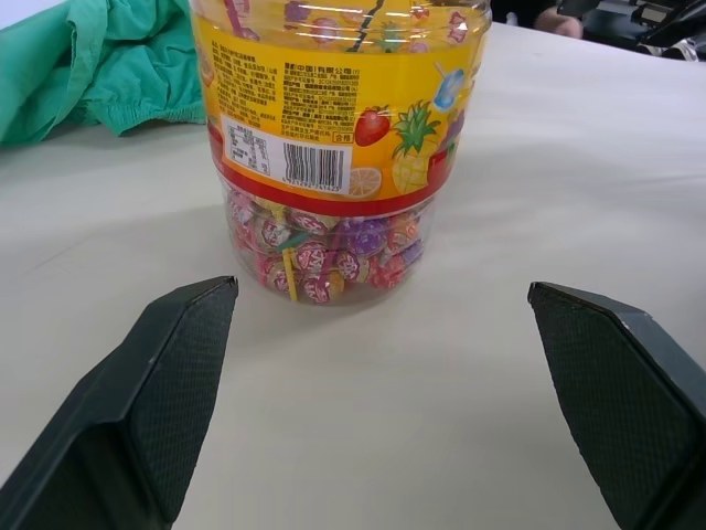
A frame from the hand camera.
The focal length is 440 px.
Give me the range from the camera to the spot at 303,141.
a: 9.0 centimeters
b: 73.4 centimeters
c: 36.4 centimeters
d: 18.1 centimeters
d

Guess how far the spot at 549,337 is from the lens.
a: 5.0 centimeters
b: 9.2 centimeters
b

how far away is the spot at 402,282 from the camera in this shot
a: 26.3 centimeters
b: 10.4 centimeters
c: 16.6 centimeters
a

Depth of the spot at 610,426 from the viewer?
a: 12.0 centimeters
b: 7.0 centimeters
b

